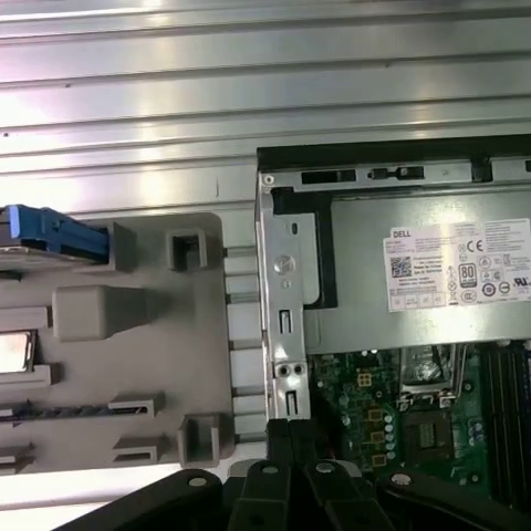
From this photo, how wide is the square chip at (427,436)? No need to be exact.
40 millimeters
Depth to the square chip at (427,436), please. No need to be exact.
357 millimeters
